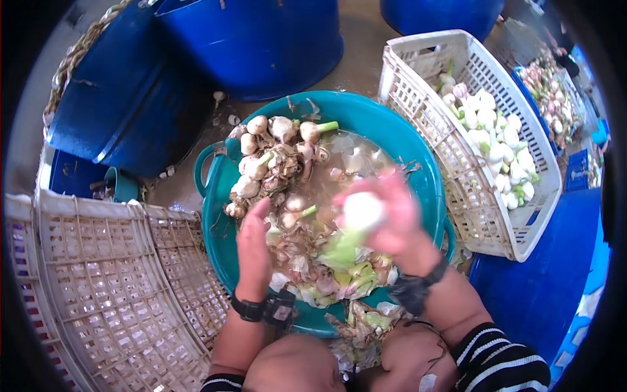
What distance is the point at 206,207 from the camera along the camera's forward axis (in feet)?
1.447

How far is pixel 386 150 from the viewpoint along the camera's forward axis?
477mm

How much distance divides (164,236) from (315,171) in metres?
0.453

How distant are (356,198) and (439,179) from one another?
0.899ft

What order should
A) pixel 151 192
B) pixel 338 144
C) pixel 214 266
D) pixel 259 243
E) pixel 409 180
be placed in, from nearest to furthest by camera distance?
pixel 259 243
pixel 214 266
pixel 409 180
pixel 338 144
pixel 151 192

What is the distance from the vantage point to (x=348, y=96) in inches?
16.85

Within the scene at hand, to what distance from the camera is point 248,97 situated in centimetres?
66.6

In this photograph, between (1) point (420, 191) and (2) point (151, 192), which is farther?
(2) point (151, 192)

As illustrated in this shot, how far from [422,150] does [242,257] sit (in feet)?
1.366

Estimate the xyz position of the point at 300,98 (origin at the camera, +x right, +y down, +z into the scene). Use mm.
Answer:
(-24, -240, 439)

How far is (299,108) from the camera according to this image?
461mm

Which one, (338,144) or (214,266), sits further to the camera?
(338,144)

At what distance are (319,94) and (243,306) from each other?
0.467 meters

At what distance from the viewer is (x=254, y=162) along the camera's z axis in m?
0.412

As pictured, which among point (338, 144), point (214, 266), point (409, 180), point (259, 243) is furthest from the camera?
point (338, 144)

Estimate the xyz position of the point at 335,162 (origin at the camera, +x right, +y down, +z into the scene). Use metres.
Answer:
(0.064, -0.090, 0.497)

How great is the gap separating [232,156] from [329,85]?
42.2 cm

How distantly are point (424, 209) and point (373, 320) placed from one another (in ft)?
0.878

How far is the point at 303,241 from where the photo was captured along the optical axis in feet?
1.554

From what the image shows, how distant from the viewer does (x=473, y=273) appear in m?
0.460

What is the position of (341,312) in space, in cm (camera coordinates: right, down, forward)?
(7.4, 26.5, 41.1)

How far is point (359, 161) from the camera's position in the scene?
1.623 ft

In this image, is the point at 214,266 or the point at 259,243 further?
the point at 214,266
